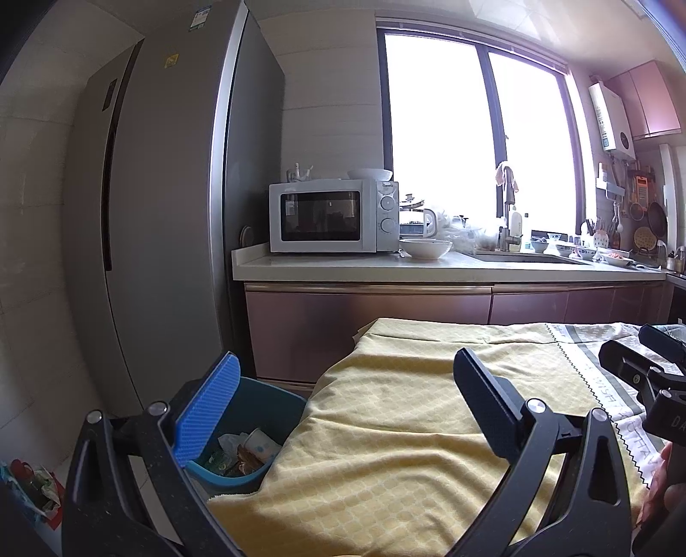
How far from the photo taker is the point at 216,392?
8.4cm

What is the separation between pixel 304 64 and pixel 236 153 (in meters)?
0.849

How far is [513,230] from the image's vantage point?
1119 mm

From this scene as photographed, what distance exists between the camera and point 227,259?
0.709m

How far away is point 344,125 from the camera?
3.759 feet

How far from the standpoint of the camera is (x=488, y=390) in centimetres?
7.7

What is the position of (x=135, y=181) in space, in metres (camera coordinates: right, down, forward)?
(-0.652, -0.298, 0.587)

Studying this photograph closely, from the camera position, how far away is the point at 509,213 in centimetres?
112.4

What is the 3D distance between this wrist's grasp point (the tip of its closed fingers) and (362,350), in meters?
0.267

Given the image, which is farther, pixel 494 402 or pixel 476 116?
pixel 476 116

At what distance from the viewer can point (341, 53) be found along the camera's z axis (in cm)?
105.0

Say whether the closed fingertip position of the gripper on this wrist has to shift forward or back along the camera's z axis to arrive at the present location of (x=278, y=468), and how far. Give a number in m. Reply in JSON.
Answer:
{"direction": "forward", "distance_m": 0.048}

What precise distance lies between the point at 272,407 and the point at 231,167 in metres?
0.659

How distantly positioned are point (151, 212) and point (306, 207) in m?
0.518

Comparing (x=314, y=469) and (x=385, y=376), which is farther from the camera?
(x=385, y=376)

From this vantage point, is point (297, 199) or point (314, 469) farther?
point (297, 199)

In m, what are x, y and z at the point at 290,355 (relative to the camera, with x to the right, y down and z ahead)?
(-0.168, 0.237, 0.764)

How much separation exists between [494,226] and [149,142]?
144.3 centimetres

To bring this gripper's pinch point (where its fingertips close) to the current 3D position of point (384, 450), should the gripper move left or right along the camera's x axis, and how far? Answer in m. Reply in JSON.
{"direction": "right", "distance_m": 0.036}

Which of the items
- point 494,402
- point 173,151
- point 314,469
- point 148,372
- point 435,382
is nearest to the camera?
point 494,402

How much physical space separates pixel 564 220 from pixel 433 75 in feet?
4.094

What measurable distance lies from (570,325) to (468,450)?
16.65 inches

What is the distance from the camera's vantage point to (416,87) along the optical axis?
3.883 ft

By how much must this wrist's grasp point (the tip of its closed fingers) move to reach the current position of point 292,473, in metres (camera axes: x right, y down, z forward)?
(-0.044, 0.127, 0.040)

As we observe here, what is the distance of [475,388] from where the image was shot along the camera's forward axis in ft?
0.282

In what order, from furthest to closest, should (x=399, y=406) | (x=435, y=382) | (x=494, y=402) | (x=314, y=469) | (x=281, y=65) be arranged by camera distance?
(x=281, y=65) → (x=435, y=382) → (x=399, y=406) → (x=314, y=469) → (x=494, y=402)

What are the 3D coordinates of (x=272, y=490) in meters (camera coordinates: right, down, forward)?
(-0.057, 0.168, 0.151)
